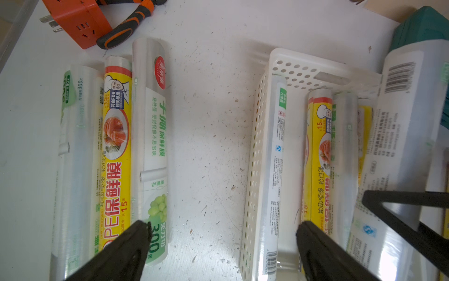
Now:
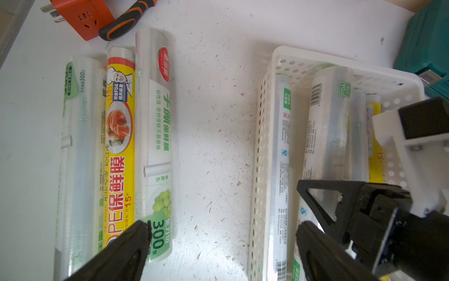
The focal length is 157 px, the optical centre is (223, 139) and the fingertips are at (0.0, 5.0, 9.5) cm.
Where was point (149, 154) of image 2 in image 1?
[145, 160]
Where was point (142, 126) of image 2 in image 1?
[139, 133]
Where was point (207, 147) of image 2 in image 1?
[202, 152]
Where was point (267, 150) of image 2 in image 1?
[262, 145]
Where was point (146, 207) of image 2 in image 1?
[142, 211]
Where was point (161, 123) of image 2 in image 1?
[157, 129]
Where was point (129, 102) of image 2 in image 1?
[126, 110]
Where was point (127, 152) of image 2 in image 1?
[123, 158]
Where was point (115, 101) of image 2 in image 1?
[112, 109]
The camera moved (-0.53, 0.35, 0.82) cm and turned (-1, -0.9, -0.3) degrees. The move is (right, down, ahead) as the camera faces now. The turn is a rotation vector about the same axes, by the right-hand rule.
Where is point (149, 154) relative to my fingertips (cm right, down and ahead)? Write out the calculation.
Same point in image 1: (145, 160)
Lens distortion: small
Corrected for the turn = (145, 160) rotated by (1, 0.9, 0.3) degrees = (148, 157)
Disparity in y = 157 − 154 = 3 px, too small to triangulate
Depth ≈ 20.6 cm
Right of the camera = (x − centre x) × depth ÷ focal length = (149 − 223) × 20.6 ÷ 157 = -9.7 cm
Down from the camera = (y − centre y) × depth ÷ focal length = (154 − 139) × 20.6 ÷ 157 = 2.0 cm
From the fingertips = (right, down, depth) − fingertips = (-9.7, 2.0, 20.6) − (0.0, 5.0, 9.5) = (-9.7, -3.0, 11.1) cm
Is that point where the fingertips would close? no
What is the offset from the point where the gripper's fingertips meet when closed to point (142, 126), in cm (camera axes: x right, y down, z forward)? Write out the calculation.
Same point in image 1: (139, 133)
Lens distortion: small
Corrected for the turn = (139, 133) rotated by (1, 0.9, 0.3) degrees = (142, 130)
Disparity in y = 130 − 126 = 4 px, too small to triangulate
Depth ≈ 21.2 cm
Right of the camera ≈ -11.0 cm
Down from the camera ≈ -1.6 cm
From the fingertips = (right, down, depth) − fingertips = (-11.0, -1.6, 21.2) − (0.0, 5.0, 9.5) = (-11.0, -6.6, 11.7) cm
Is that point where the fingertips would close? no
